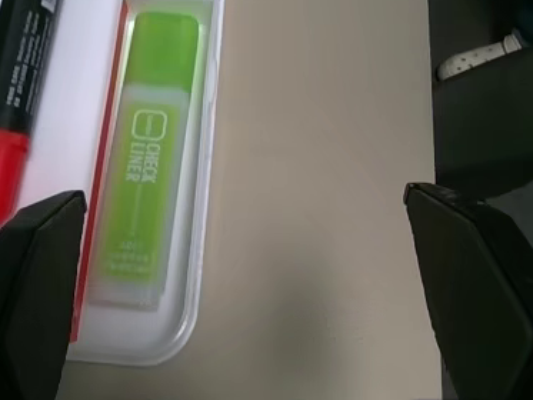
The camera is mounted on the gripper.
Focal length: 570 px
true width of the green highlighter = 1.0 in
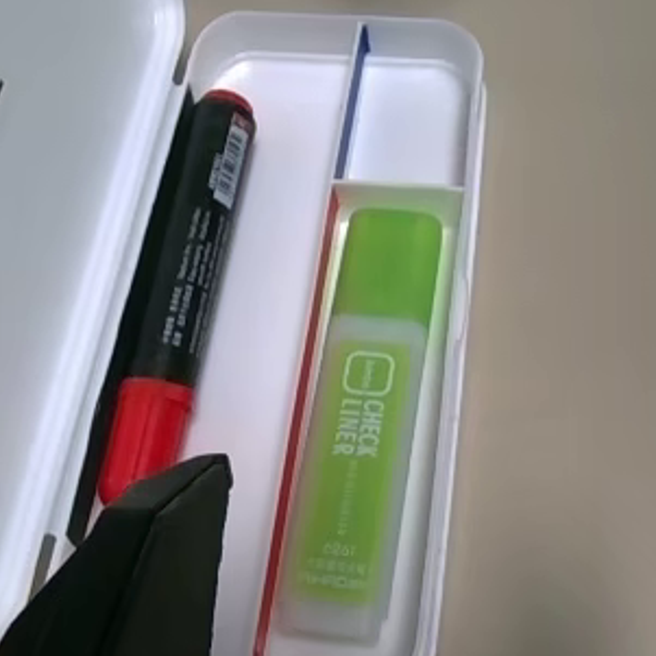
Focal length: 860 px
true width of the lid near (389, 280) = 1.0 in
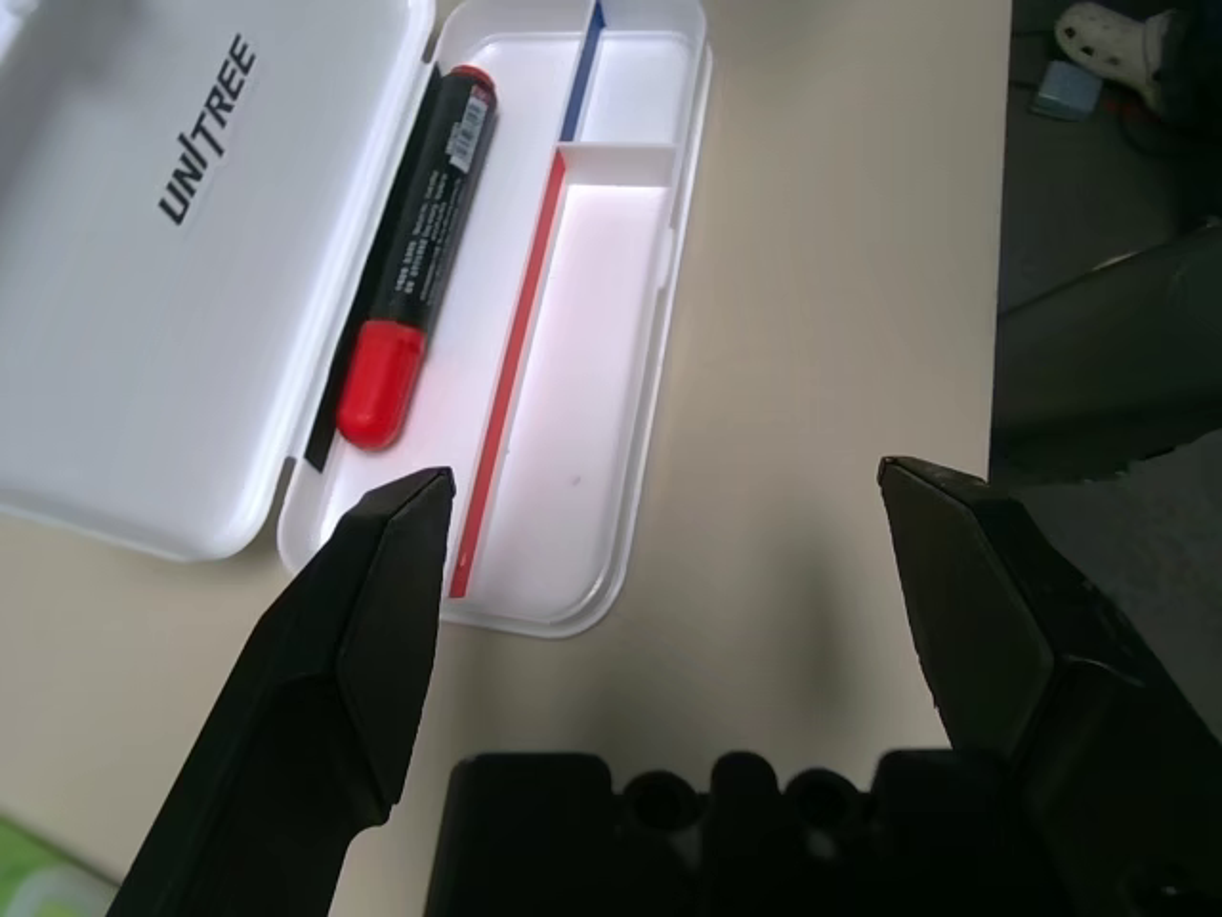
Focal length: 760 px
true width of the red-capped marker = 0.6 in
